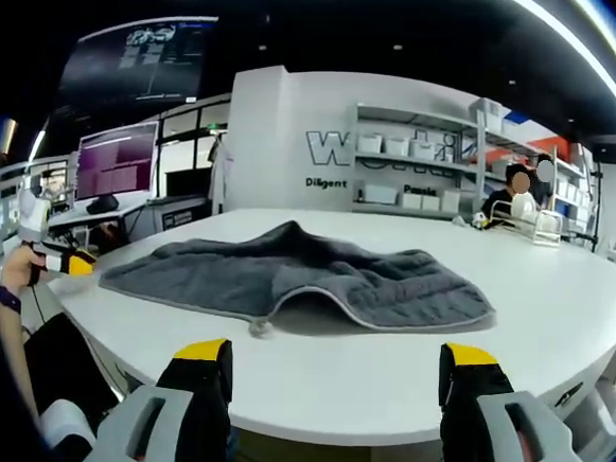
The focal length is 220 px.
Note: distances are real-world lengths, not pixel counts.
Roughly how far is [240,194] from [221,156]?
59.1 centimetres

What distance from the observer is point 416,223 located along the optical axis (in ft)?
3.34

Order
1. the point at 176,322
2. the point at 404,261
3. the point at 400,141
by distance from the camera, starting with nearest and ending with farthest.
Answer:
1. the point at 176,322
2. the point at 404,261
3. the point at 400,141

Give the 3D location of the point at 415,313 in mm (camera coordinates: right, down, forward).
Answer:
(134, 104, 247)

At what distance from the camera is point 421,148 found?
2.25 metres

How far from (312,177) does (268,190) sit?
1.967ft

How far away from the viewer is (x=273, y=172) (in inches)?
112.54

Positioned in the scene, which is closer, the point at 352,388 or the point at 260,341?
the point at 352,388

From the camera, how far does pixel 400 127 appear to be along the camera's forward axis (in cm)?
260.9

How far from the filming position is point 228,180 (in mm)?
2881

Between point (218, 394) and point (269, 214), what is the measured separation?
1.05m

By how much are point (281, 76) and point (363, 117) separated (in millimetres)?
1262

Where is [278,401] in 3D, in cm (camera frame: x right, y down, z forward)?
(-2.7, 13.3, 13.9)

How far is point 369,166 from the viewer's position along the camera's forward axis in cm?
278.0

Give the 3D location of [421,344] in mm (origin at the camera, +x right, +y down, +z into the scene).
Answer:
(120, 123, 197)

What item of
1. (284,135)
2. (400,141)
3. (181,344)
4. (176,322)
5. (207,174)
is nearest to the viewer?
(181,344)

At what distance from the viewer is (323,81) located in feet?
8.72

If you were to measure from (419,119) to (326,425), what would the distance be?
9.725 feet

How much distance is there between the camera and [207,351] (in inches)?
3.43

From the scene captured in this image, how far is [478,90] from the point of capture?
2.13 m

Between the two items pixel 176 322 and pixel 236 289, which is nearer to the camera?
pixel 176 322

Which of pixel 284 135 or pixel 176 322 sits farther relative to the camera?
pixel 284 135

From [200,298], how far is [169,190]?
14.413 ft
